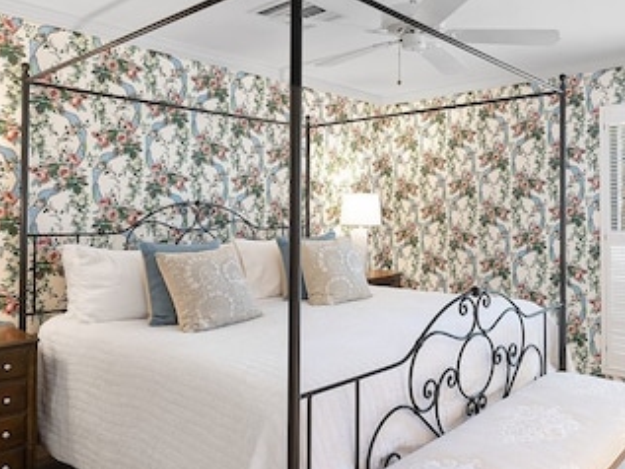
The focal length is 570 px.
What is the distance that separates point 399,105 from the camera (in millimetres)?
5342

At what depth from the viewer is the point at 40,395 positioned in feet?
10.2

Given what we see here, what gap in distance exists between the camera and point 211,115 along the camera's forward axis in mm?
4178

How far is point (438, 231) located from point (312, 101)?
1576mm

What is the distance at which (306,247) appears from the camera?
3710 mm

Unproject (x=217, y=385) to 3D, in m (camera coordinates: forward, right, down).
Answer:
(2.12, -0.31, 0.53)

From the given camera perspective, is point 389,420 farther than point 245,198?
No

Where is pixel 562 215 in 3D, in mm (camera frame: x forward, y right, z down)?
(2992, 1394, -104)

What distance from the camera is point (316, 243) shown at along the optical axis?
377 cm

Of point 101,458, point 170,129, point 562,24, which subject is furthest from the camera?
point 170,129

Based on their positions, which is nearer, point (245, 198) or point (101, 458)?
point (101, 458)

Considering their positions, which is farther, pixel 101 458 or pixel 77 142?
pixel 77 142

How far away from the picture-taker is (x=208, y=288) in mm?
2941

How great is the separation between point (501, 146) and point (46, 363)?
136 inches

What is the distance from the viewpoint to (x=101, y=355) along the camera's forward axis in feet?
8.95

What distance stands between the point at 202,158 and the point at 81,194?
0.84 meters

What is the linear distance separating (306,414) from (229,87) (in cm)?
301

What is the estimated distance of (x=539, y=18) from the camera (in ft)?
10.3

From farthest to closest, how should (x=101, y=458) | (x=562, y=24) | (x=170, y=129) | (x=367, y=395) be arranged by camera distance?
(x=170, y=129) > (x=562, y=24) > (x=101, y=458) > (x=367, y=395)

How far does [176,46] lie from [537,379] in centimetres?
306

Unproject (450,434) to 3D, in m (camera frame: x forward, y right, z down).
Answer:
(2.09, 0.52, 0.74)

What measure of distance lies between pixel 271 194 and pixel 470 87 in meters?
1.90

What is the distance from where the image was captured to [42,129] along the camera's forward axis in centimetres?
348
